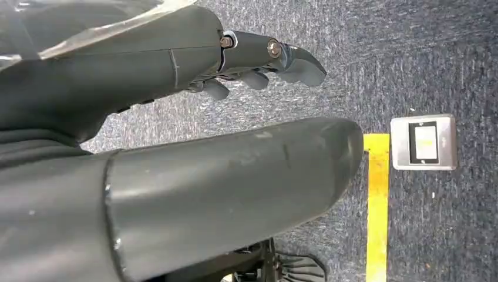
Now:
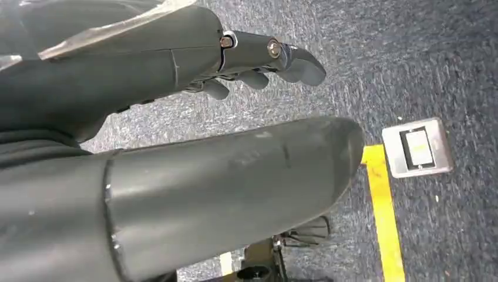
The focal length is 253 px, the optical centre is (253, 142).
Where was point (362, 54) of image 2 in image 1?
[385, 36]
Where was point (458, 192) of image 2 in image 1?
[456, 192]
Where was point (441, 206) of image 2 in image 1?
[435, 203]
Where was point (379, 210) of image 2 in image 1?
[373, 198]
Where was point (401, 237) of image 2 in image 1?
[390, 226]
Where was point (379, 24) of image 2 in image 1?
[410, 5]
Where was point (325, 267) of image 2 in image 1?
[310, 244]
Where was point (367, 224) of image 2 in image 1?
[359, 210]
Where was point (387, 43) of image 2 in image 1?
[415, 27]
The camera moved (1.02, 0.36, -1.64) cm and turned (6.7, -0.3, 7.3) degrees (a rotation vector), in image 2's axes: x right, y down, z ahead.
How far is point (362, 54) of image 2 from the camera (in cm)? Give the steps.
Same point in image 1: (385, 36)
Lens distortion: small
With the camera's turn undone = (385, 36) rotated by (-6.7, 0.3, -7.3) degrees = (369, 54)
Shift in x = 369 - 362 = 7 px, too small to triangulate
Depth by eye: about 62.7 cm
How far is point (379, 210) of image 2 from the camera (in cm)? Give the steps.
Same point in image 1: (373, 198)
Lens distortion: small
With the camera's turn undone = (373, 198) rotated by (-6.7, 0.3, -7.3) degrees = (387, 214)
Shift in x = 387 - 379 = 8 px, too small to triangulate
Depth by eye: about 59.5 cm
